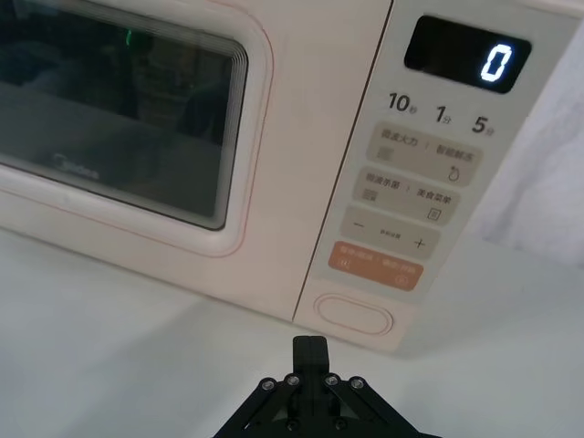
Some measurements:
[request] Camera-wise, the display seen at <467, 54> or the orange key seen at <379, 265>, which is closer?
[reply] Between the orange key seen at <379, 265> and the display seen at <467, 54>, the nearer to the camera turns out to be the display.
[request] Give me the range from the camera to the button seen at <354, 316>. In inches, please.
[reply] Seen from the camera, the button seen at <354, 316> lies at a depth of 10.2 in.
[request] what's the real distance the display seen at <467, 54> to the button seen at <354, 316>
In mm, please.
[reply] The display seen at <467, 54> and the button seen at <354, 316> sit about 177 mm from each other.
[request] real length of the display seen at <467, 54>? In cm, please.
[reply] The actual length of the display seen at <467, 54> is close to 5.2 cm.
